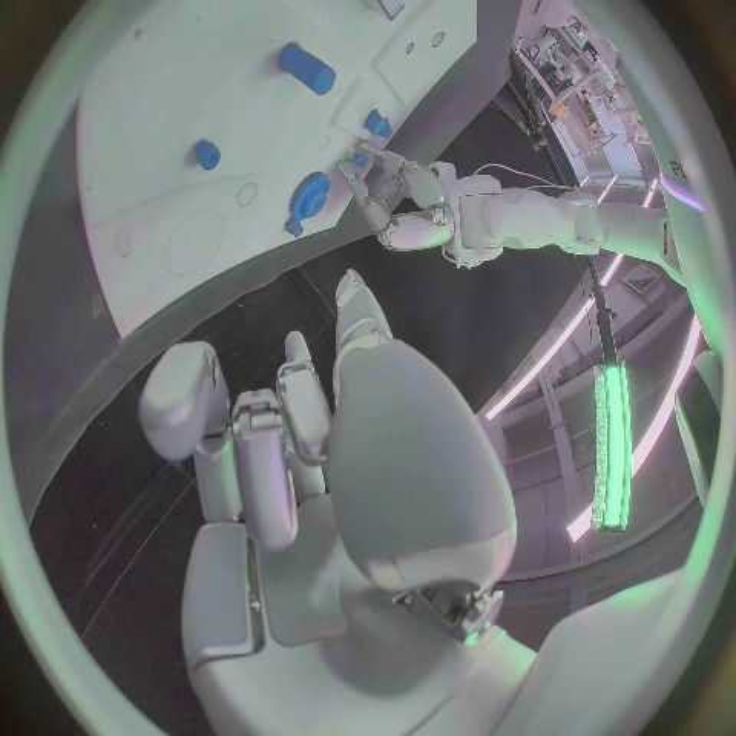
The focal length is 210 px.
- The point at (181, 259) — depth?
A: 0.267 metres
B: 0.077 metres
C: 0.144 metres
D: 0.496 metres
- C
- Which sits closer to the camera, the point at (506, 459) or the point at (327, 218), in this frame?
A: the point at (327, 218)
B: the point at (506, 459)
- A
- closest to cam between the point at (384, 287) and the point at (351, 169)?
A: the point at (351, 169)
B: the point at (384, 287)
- A
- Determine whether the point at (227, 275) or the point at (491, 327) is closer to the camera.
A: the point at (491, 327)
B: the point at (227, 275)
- B
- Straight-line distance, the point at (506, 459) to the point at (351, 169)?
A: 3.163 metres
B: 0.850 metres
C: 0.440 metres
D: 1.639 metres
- A
